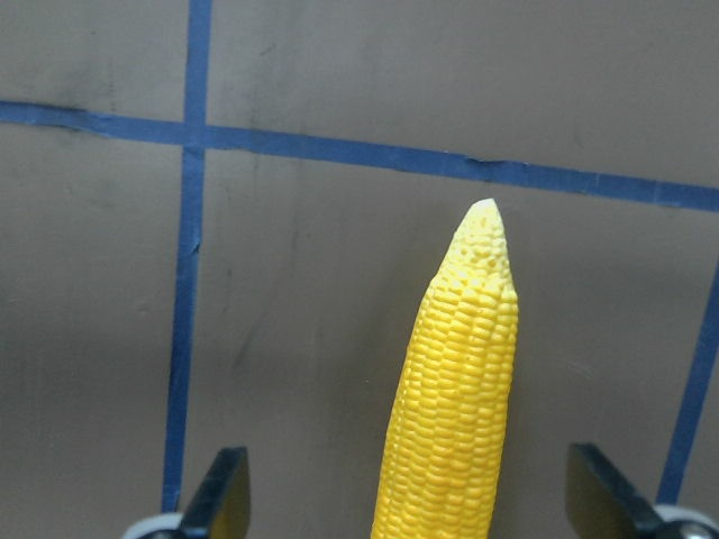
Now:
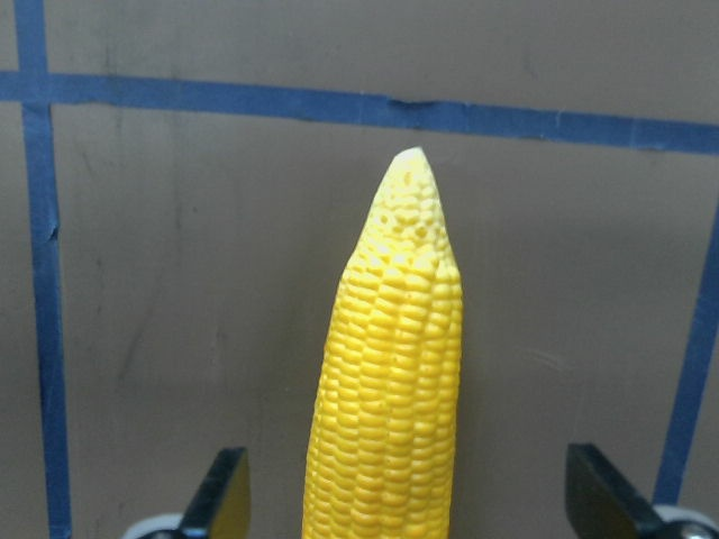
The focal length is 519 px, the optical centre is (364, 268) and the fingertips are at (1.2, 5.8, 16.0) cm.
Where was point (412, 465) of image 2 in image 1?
[475, 440]
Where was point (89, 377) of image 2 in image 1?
[210, 364]
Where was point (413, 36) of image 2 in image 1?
[489, 111]
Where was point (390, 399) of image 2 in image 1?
[462, 388]
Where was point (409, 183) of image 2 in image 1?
[484, 226]
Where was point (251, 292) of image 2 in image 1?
[346, 302]
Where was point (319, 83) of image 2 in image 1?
[413, 143]
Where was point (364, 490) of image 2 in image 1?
[438, 457]
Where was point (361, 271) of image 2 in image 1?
[444, 290]
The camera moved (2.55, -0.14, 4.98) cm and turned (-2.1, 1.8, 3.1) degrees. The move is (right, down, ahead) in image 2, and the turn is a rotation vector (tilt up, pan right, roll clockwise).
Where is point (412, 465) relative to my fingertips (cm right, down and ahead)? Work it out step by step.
Match in image 1: (475, 440)
Lens distortion: small
Without the rotation = (475, 440) rotated by (2.1, -1.8, -3.1) degrees = (465, 412)
Disparity in x = 465 − 412 = 53 px
Pixels from centre = 465 − 364 = 101 px
Depth = (focal length × move right − pixels from centre × move ahead) / disparity = (519 × 2.55 − 101 × 4.98) / 53 = (1323.45 − 502.98) / 53 = 820.47 / 53 = 15.5 cm
Right of the camera = (x − centre x) × depth / focal length = (412 − 364) × 15.5 / 519 = 1.4 cm
Down from the camera = (y − centre y) × depth / focal length = (465 − 268) × 15.5 / 519 = 5.9 cm
Offset = (right, down, depth) − fingertips = (1.4, 5.9, 15.5) − (1.2, 5.8, 16.0) = (0.2, 0.1, -0.5) cm
Between the fingers? yes
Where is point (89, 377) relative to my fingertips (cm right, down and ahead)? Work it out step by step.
Match in image 1: (210, 364)
Lens distortion: small
Without the rotation = (210, 364) rotated by (2.1, -1.8, -3.1) degrees = (198, 354)
Disparity in x = 198 − 89 = 109 px
Pixels from centre = 198 − 364 = -166 px
Depth = (focal length × move right − pixels from centre × move ahead) / disparity = (519 × 2.55 − (-166) × 4.98) / 109 = (1323.45 − (-826.68)) / 109 = 2150.13 / 109 = 19.7 cm
Right of the camera = (x − centre x) × depth / focal length = (89 − 364) × 19.7 / 519 = -10.4 cm
Down from the camera = (y − centre y) × depth / focal length = (377 − 268) × 19.7 / 519 = 4.1 cm
Offset = (right, down, depth) − fingertips = (-10.4, 4.1, 19.7) − (1.2, 5.8, 16.0) = (-11.6, -1.7, 3.7) cm
Between the fingers? no
